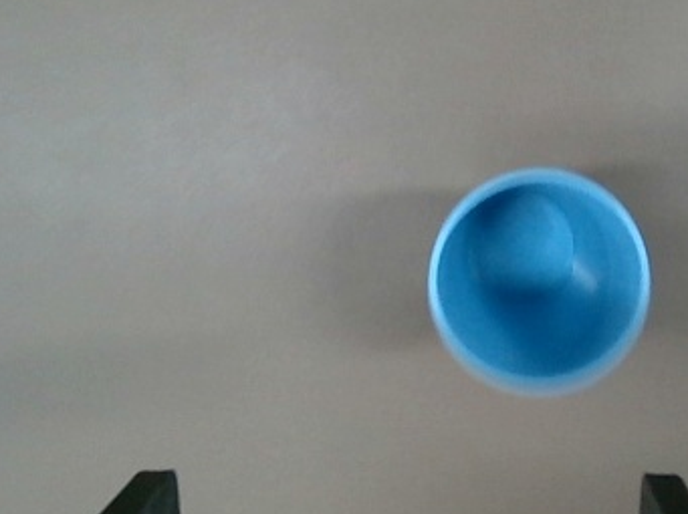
Prompt: The surface at (69, 428) from the surface at (216, 101), distance? Use metres. Number only.
Response: 0.183

Prompt: Give me the depth of the surface at (517, 130). Use metres. Number only.
Response: 0.372

Prompt: Is the surface at (61, 91) less than 0.8m away from where the picture was taken?
Response: yes

Prompt: how far away is the surface at (432, 462) from the camera in this shot
Use metres. Number only.
Response: 0.401

